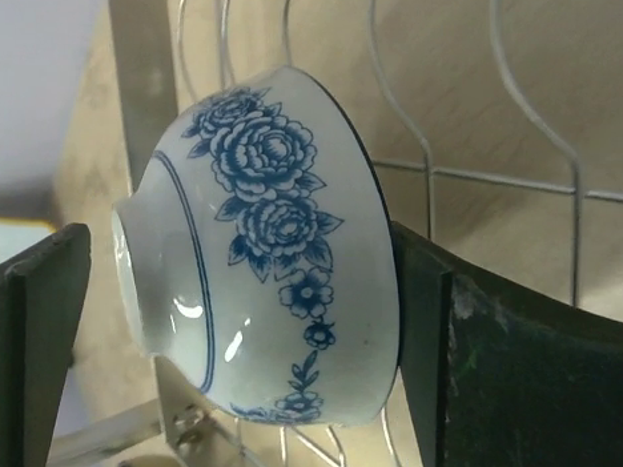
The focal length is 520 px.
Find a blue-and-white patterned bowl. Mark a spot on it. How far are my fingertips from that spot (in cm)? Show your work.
Where the fingertips would meet: pixel (232, 234), depth ≈ 15.0 cm
Blue-and-white patterned bowl: pixel (252, 232), depth ≈ 11.6 cm
Forward = object depth - fingertip depth = 11.6 - 15.0 = -3.4 cm
Right of the fingertips ≈ 0.5 cm
Down from the fingertips ≈ -0.4 cm
Straight-line distance = √(forward² + right² + down²) = √((-3.4)² + 0.5² + (-0.4)²) = 3.5 cm
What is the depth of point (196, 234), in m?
0.119
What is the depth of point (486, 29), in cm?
17.0
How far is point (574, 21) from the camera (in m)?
0.148
